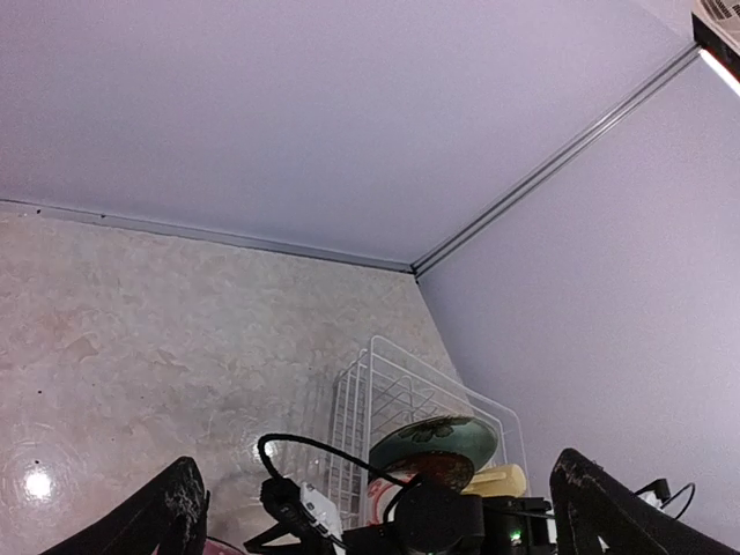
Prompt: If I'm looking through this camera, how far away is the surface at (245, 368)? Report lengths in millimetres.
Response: about 552 mm

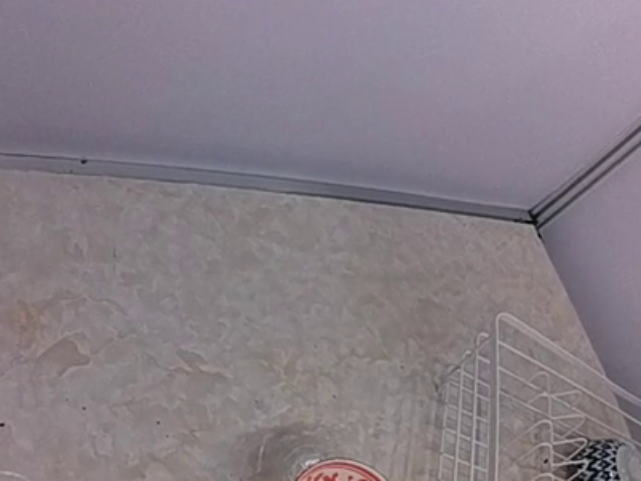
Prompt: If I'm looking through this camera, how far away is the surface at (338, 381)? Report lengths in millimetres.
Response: about 544 mm

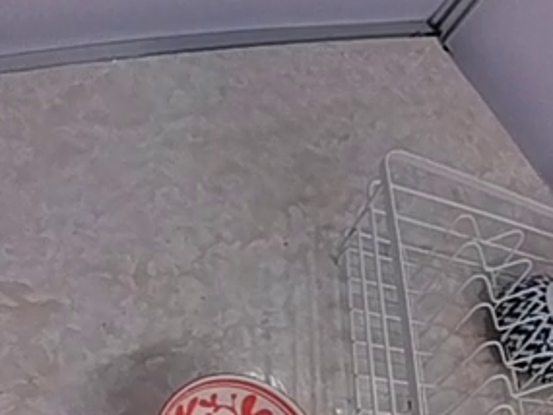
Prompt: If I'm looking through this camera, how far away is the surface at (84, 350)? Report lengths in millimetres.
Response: about 455 mm

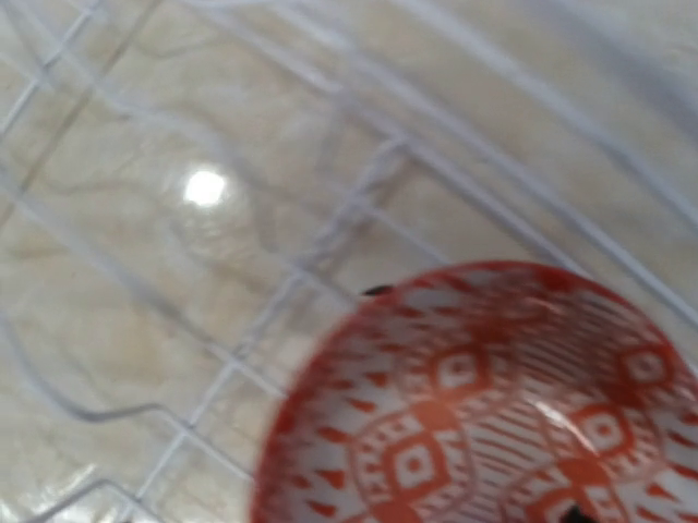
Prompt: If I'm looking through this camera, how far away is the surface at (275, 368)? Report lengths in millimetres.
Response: about 187 mm

